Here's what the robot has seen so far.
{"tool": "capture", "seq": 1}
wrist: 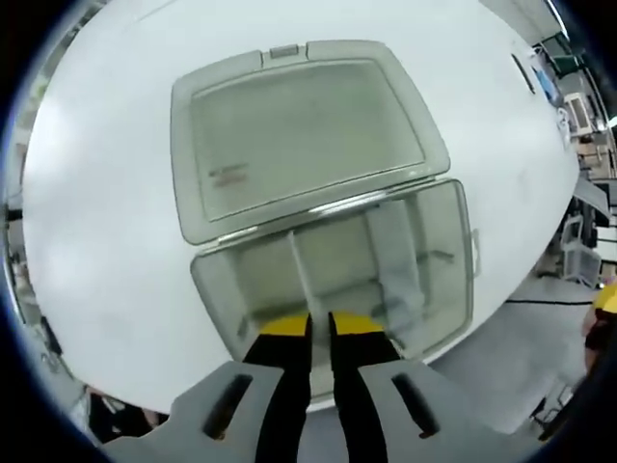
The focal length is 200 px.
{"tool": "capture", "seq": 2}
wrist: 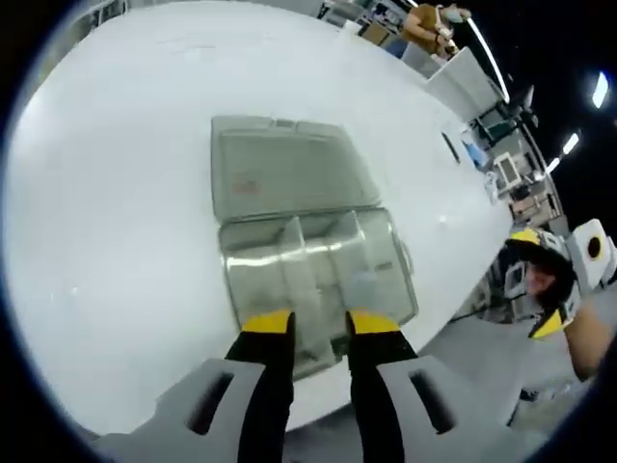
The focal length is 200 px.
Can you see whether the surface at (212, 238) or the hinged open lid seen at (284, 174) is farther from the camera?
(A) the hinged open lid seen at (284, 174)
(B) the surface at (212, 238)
A
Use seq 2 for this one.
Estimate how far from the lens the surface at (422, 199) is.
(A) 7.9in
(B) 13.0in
B
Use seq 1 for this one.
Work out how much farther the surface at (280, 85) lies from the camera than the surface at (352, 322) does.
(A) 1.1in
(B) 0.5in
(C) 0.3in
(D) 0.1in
A
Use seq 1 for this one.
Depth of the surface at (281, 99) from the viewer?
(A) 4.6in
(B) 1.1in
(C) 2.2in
A
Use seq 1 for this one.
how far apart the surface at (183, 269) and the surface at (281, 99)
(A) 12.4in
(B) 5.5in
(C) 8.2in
B
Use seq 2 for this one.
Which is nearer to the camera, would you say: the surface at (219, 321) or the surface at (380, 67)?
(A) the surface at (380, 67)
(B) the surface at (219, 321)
B
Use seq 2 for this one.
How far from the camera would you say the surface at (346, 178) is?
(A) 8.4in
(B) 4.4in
A
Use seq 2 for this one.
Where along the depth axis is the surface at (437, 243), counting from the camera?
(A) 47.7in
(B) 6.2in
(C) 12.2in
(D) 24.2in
C
